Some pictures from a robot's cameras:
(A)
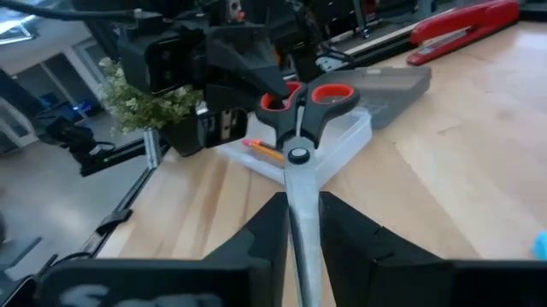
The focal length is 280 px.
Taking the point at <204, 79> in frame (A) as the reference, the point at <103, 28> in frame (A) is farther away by 28 cm.
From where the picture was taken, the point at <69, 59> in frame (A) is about 492 cm away.
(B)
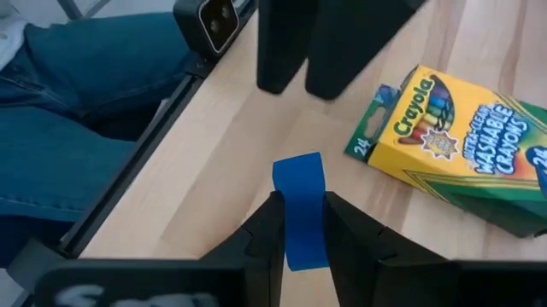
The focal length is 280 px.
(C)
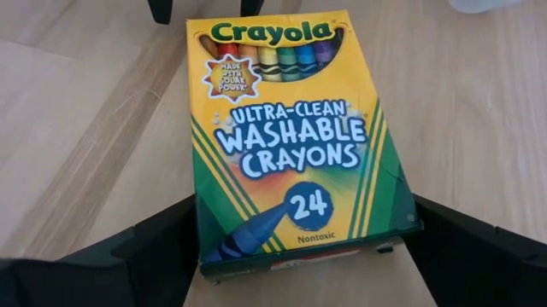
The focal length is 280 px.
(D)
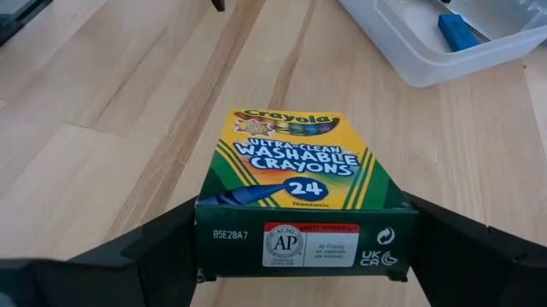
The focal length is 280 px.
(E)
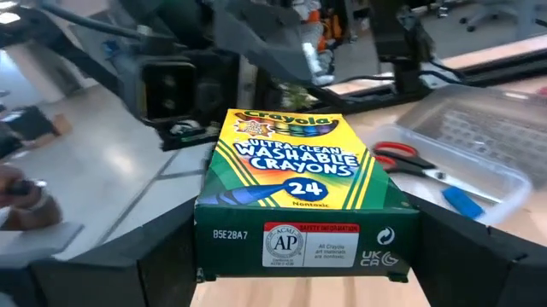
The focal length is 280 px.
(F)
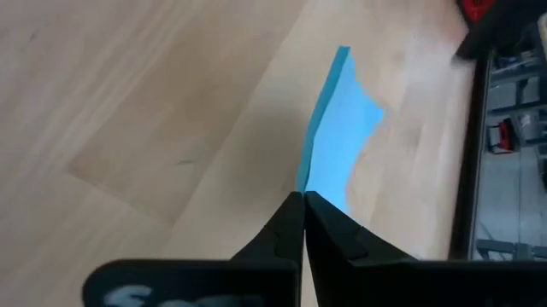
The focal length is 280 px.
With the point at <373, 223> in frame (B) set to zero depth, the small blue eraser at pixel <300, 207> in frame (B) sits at 3 cm.
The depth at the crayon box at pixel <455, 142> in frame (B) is 16 cm.
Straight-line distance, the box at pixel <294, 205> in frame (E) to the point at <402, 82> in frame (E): 54 cm.
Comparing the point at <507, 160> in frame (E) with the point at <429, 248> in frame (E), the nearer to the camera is the point at <429, 248> in frame (E).
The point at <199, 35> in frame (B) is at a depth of 22 cm.
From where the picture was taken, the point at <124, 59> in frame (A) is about 23 cm away.
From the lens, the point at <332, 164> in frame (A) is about 31 cm away.
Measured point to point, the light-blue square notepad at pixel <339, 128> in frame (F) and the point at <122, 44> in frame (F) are 11 cm apart.
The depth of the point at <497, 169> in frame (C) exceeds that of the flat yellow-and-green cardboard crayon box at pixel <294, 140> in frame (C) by 3 cm.
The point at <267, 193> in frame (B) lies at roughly 19 cm from the camera.
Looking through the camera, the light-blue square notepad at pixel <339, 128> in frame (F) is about 15 cm away.
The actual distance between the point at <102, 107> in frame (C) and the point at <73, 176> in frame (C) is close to 3 cm.
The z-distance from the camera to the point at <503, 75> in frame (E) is 50 cm.
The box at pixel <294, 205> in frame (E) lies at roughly 8 cm from the camera.
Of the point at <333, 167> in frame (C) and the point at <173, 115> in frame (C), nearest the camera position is the point at <333, 167> in frame (C).
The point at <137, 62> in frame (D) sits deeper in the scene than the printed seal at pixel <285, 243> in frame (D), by 13 cm.
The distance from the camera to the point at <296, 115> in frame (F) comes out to 18 cm.
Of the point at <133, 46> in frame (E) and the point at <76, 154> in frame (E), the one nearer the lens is the point at <133, 46> in frame (E).
